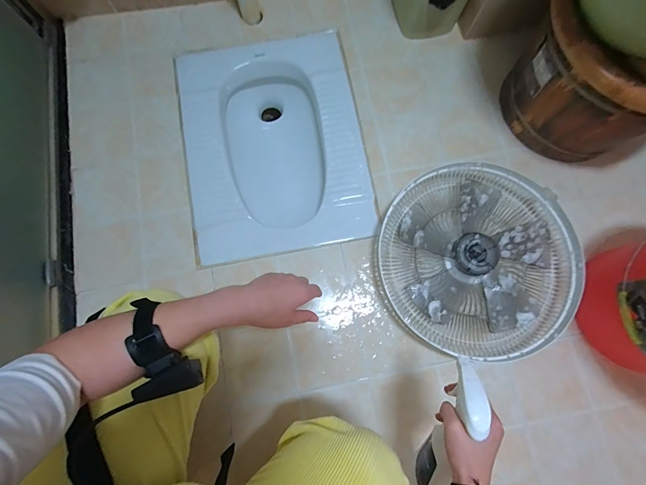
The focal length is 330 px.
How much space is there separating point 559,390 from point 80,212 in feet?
3.806

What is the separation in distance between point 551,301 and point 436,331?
0.290 m

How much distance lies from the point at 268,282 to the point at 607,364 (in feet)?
2.618

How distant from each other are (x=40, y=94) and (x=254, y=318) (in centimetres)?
92.5

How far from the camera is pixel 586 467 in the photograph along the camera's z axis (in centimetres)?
67.3

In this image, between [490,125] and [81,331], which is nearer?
[81,331]

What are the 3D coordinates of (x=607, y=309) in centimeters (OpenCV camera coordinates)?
(63.5, 14.9, 72.7)

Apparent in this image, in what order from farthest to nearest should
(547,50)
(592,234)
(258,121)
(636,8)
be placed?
(258,121) > (592,234) > (547,50) > (636,8)

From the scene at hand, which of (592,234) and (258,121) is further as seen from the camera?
(258,121)

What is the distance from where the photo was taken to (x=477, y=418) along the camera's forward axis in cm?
39.9

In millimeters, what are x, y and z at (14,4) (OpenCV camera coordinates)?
(-811, -627, 858)

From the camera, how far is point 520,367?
27.57 inches

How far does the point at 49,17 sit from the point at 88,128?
14.67 inches

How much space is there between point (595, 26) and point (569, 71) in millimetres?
72

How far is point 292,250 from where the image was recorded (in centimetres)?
77.7

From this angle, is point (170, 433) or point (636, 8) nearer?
point (170, 433)

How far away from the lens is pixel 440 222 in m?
0.766

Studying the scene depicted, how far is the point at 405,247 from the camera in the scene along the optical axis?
758mm

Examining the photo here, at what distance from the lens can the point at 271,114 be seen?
3.558 ft

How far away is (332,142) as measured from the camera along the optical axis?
0.836 meters

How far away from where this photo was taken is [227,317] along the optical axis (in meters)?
0.375

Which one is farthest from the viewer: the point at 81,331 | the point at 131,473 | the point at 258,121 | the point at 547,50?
the point at 258,121

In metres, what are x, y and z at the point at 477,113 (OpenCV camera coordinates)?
(0.408, -0.340, 0.862)
